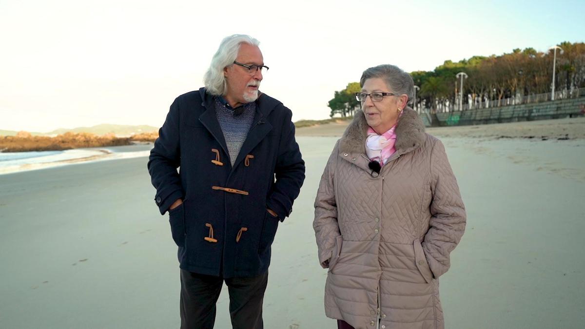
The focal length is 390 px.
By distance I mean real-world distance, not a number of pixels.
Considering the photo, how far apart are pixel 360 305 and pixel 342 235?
357mm

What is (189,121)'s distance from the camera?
2127mm

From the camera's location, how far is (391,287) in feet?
6.20

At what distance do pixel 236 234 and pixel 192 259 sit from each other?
268mm

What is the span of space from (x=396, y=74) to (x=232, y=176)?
1.02 m

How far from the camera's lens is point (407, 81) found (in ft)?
6.72

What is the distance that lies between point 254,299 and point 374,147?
110 cm

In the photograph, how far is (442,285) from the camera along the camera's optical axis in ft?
10.1

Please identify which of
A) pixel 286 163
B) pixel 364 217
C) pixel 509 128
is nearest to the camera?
pixel 364 217

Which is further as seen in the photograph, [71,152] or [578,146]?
[71,152]

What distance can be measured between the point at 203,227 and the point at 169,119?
634mm

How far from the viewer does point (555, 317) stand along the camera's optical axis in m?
2.47

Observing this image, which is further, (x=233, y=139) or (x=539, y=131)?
(x=539, y=131)

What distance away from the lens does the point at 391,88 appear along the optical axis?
2.01 meters

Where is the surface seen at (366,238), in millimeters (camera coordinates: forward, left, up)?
(1936, -370, -371)

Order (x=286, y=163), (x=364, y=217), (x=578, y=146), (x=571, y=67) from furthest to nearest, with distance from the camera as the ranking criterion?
(x=571, y=67), (x=578, y=146), (x=286, y=163), (x=364, y=217)

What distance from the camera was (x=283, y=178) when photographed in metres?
2.28

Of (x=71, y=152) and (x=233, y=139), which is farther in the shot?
(x=71, y=152)

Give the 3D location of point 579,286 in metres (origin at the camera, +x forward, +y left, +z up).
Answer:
(2.81, -2.09, -0.89)

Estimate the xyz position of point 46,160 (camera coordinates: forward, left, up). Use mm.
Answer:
(20000, 12739, 202)

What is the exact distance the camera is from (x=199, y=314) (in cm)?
214

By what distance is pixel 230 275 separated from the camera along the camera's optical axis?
2061 mm

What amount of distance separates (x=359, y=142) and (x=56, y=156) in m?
26.5
